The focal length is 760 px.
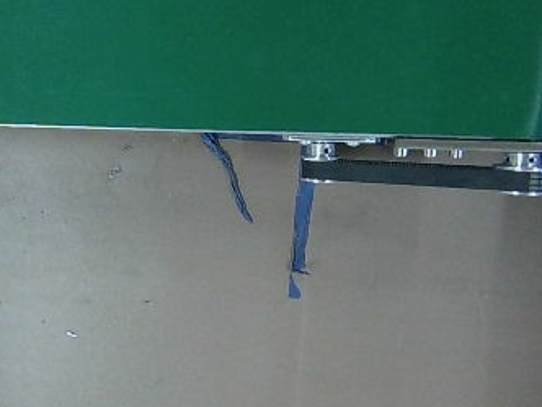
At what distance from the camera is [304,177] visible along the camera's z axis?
1.399 feet

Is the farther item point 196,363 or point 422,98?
point 196,363

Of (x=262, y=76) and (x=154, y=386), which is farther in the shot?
(x=154, y=386)

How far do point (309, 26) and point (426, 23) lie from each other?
0.192ft

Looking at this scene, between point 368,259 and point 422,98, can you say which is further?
point 368,259

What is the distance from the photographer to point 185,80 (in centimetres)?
38.8

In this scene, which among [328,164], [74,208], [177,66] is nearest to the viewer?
[177,66]

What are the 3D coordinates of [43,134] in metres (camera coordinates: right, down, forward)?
(-0.140, -0.042, 0.455)

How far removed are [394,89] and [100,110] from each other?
0.493ft

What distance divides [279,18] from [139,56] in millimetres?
74

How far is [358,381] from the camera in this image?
19.23 inches

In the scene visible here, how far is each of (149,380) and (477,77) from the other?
265 millimetres

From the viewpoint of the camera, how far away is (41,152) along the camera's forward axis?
0.456 metres

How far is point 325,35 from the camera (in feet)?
1.282

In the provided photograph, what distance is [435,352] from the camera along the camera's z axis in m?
0.489

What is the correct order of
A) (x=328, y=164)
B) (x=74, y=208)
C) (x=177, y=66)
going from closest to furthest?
1. (x=177, y=66)
2. (x=328, y=164)
3. (x=74, y=208)

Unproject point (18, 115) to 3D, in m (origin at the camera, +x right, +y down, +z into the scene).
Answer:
(-0.130, -0.046, 0.382)

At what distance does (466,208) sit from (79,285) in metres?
0.243

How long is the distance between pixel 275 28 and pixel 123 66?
79 millimetres

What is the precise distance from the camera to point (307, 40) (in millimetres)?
390

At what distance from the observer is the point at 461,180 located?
40.9cm

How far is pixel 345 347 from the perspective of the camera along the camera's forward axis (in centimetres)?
48.5

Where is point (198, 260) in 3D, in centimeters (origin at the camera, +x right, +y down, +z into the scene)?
(-4.5, 3.6, 47.2)
